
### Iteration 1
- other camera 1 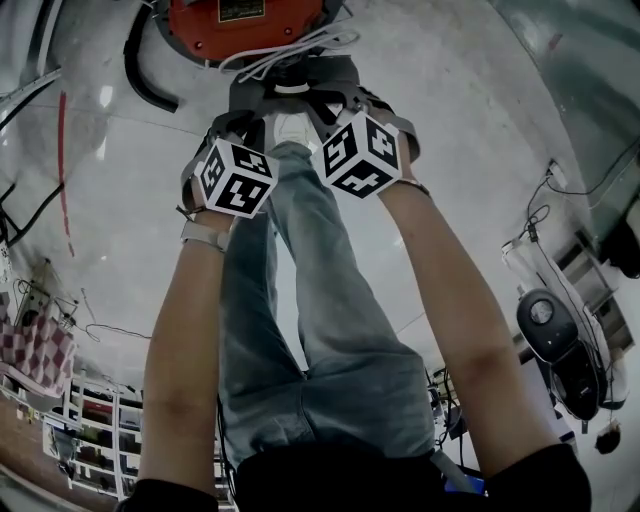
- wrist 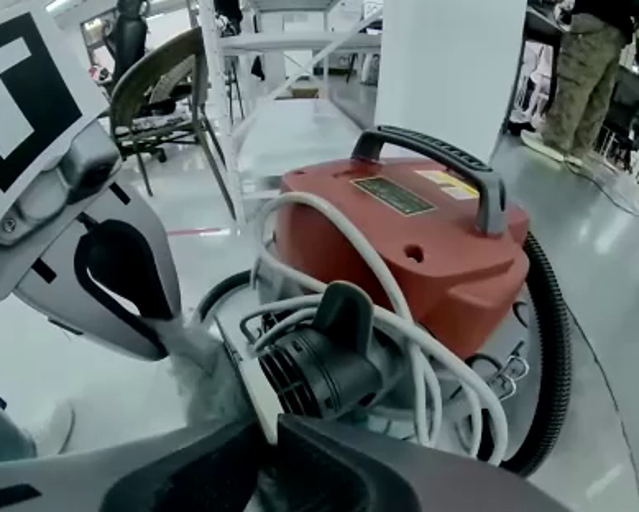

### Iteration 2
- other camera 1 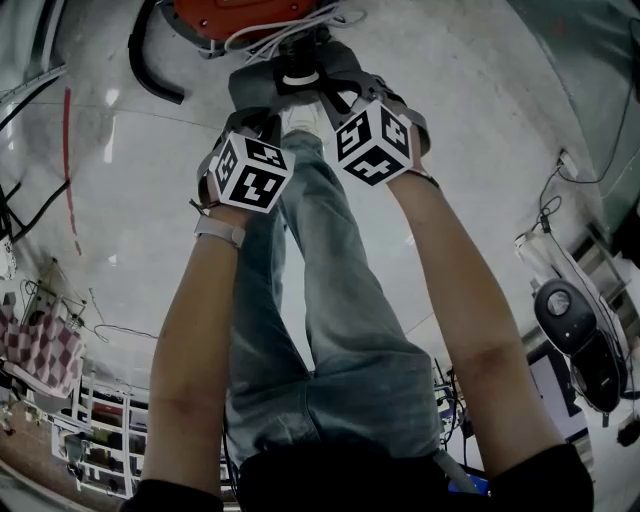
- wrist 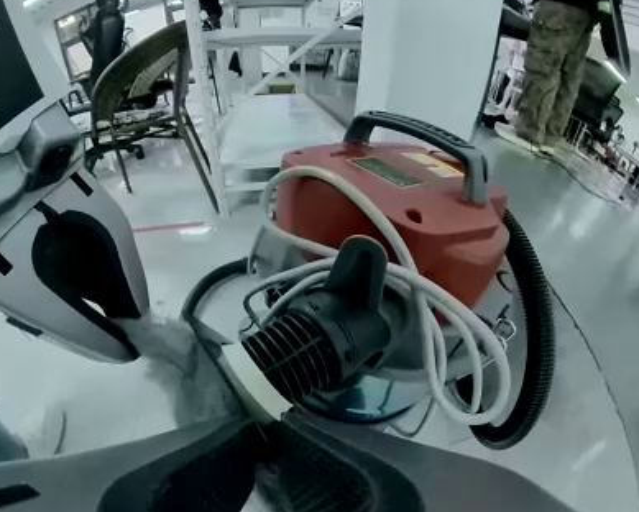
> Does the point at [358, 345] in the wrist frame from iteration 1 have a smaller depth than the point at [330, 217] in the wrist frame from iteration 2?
yes
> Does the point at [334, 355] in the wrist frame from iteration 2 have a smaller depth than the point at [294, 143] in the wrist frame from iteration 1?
yes
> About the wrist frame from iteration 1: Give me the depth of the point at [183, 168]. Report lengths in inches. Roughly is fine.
56
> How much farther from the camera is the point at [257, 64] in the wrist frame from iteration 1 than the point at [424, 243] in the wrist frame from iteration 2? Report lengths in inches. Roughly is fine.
75
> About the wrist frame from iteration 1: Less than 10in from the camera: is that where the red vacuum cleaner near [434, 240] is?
yes
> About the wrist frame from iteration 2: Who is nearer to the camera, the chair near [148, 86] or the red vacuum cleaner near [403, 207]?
red vacuum cleaner
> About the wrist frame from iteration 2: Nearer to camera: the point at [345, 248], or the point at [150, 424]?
point at [345, 248]
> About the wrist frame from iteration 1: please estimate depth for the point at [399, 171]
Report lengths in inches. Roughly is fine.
9
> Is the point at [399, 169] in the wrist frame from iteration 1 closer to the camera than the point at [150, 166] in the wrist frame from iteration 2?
yes
